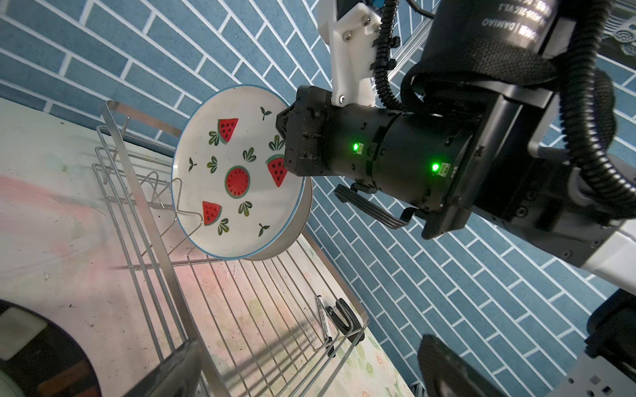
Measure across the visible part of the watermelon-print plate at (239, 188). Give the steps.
Physical size ~ 18.5 cm
Edge pixels: (215, 94), (255, 254)
Apparent size = sqrt((255 - 215)**2 + (254 - 94)**2) = 165 px
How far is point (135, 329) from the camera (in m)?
0.238
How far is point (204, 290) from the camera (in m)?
0.331
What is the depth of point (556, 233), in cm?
10.2
